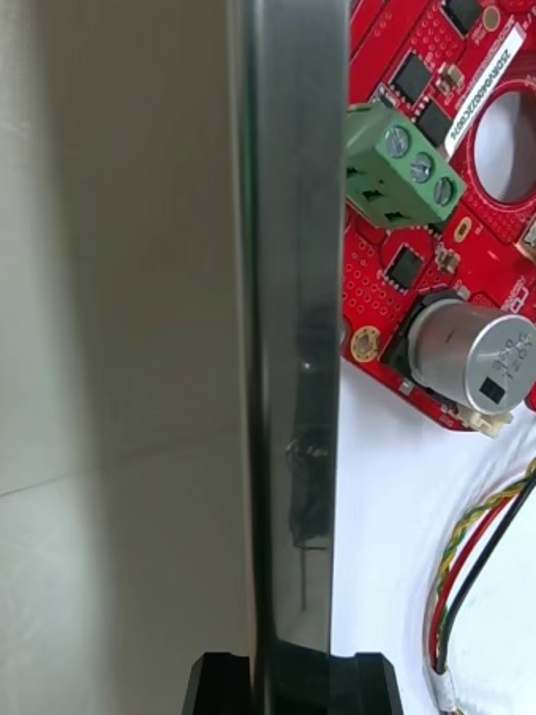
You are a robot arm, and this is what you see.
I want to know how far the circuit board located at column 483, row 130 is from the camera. 137 millimeters
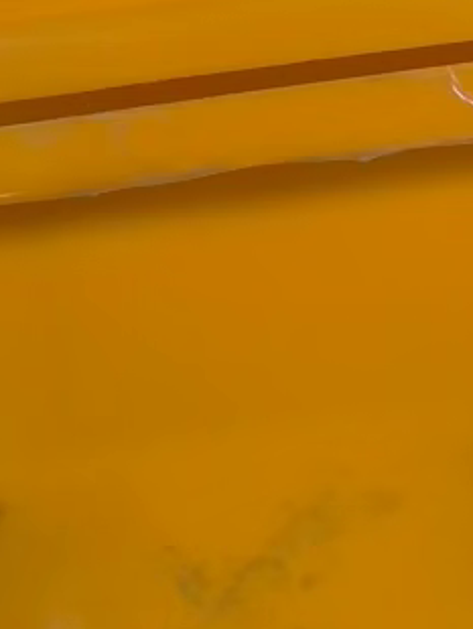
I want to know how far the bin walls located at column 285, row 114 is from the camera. 160 millimeters
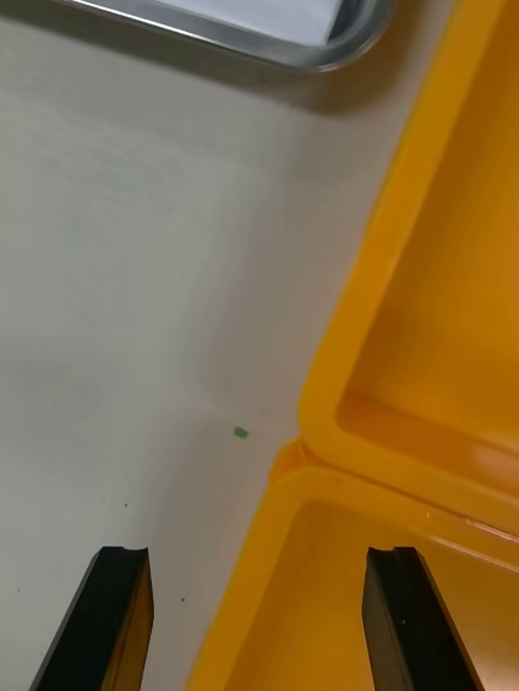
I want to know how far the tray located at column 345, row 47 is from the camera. 217 millimeters
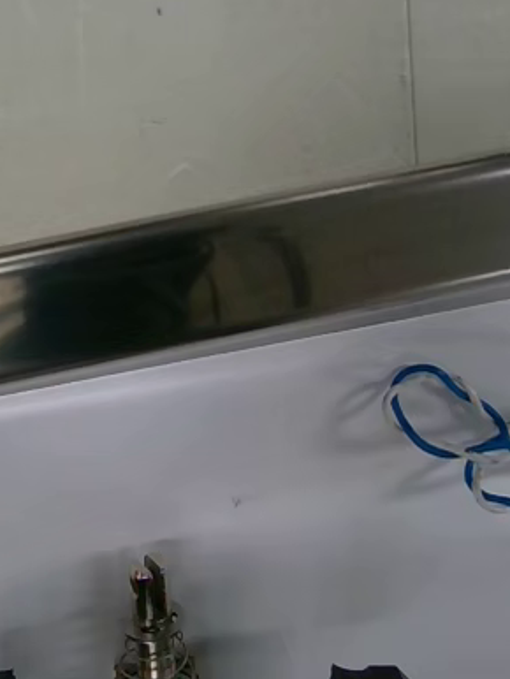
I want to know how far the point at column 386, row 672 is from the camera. 99 millimeters
